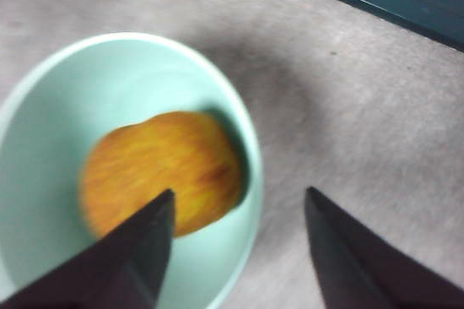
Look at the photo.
The straight-line distance between the gripper tips and the teal bowl seen at [110, 81] is 9.6 cm.
